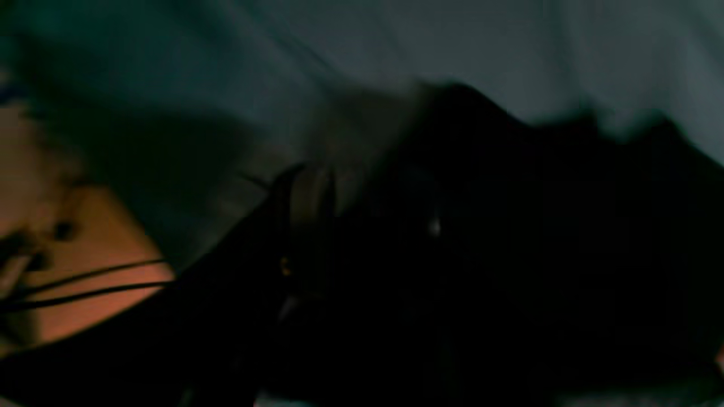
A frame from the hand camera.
**distance camera the surface at x=185, y=154
(Unit: mm) No need to be exact.**
214 mm, roughly.

**Find the distance between the surface at x=275, y=147 and the camera. (Unit: mm) No need to be exact.**
Around 206 mm.

**Looking at this photo, what's the depth of the surface at x=371, y=72 in mm? No need to be exact.**
200 mm or so.

**State how much farther from the camera the surface at x=235, y=66 is than the surface at x=597, y=70. (Unit: mm) No need to be exact.**
About 33 mm.

**What's the camera depth reading for the surface at x=12, y=53 in mm? No need to be exact.**
Approximately 235 mm.

**Depth to the surface at x=225, y=119, please. (Unit: mm) No need to be exact.**
Depth: 213 mm.

